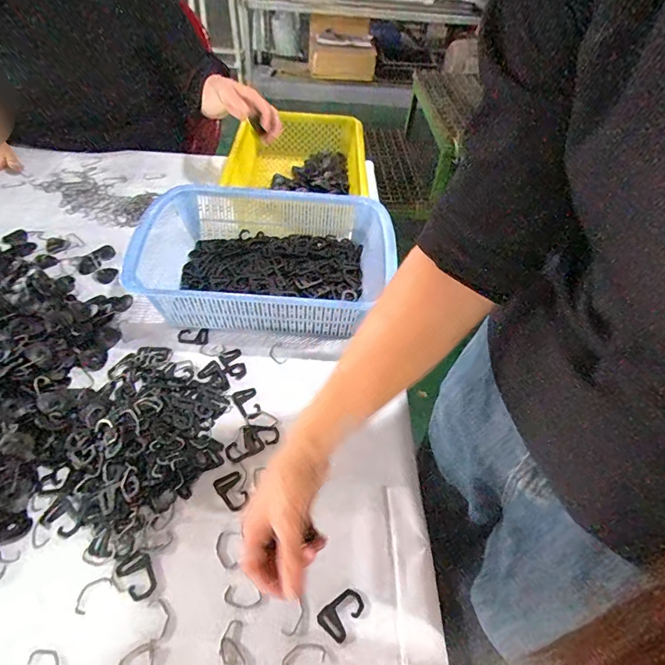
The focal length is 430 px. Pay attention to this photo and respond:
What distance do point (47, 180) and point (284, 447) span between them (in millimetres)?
823

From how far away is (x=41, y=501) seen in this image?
442 millimetres

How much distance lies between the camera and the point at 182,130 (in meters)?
1.011

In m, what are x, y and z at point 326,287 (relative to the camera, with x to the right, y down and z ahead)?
(-0.010, -0.068, 0.643)

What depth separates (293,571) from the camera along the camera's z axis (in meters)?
0.330

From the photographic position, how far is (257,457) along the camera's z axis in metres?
0.492

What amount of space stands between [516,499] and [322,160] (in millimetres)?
803

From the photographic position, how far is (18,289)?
587mm

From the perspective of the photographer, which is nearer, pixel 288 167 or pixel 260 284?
pixel 260 284

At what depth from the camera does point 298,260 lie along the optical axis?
0.683m

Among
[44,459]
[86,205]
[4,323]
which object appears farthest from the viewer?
[86,205]

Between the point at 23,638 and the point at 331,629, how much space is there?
10.57 inches

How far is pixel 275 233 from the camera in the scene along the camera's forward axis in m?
0.724

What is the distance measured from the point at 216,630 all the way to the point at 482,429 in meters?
0.301

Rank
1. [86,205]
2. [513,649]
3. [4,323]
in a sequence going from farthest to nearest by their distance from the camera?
[86,205], [4,323], [513,649]

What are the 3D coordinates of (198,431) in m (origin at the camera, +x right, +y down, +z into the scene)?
(-0.158, 0.117, 0.502)

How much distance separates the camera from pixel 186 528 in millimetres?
437

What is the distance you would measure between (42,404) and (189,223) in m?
0.339

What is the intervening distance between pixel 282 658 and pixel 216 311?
387 millimetres

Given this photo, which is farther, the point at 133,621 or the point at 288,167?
the point at 288,167

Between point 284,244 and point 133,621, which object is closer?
point 133,621

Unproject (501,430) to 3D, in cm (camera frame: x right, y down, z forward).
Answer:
(14.6, 8.5, 37.2)

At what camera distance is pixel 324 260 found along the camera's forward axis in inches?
26.99
